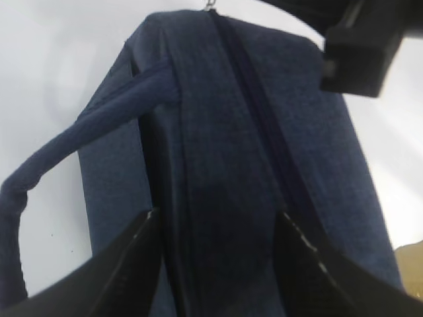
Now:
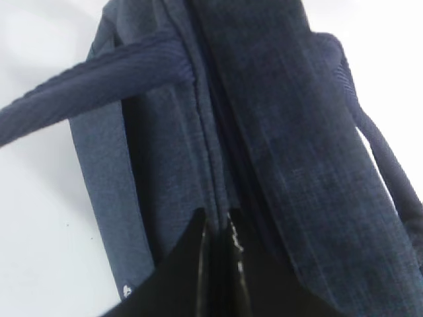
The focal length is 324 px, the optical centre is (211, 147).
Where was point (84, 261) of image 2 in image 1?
[52, 272]
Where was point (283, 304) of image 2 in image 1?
on the gripper
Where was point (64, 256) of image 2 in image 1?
[34, 264]
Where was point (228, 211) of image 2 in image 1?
moved
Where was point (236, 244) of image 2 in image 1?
on the gripper
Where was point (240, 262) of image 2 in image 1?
on the gripper
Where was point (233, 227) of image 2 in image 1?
on the gripper
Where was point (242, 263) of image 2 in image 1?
on the gripper
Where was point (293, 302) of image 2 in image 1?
on the gripper
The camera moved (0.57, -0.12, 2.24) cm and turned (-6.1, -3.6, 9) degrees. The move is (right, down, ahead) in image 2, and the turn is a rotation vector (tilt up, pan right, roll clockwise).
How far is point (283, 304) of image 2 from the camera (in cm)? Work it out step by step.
In image 1: it moves with the camera, so can't triangulate
Depth ≈ 6.4 cm
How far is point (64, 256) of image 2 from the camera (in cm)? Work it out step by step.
In image 1: (34, 264)
Lens distortion: small
Corrected for the turn = (34, 264) rotated by (6.1, 3.6, -9) degrees = (81, 246)
Parallax in x = 81 − 64 = 17 px
Pixels from centre = 81 − 211 = -130 px
Depth = (focal length × move right − pixels from centre × move ahead) ÷ parallax = (324 × 0.57 − (-130) × 2.24) ÷ 17 = (184.68 − (-291.2)) ÷ 17 = 475.88 ÷ 17 = 28.0 cm
